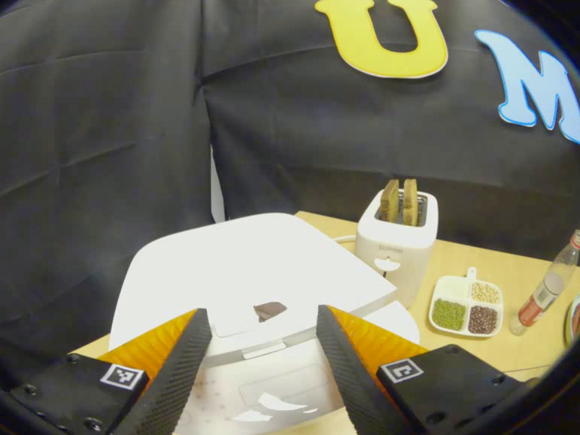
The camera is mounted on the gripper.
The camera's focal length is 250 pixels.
Of point x=384, y=104 and point x=110, y=296, the camera is closer to point x=384, y=104.
Measured from the camera, the closer of point x=269, y=173 and point x=326, y=72 is point x=326, y=72.
Point x=104, y=152 sits 22 inches from the camera.
From point x=132, y=172 to point x=384, y=104 it is 31 inches.
In this image, the depth of point x=132, y=172 is roughly 25 inches.
From where the picture was taken, point x=171, y=379 is about 3 inches away.
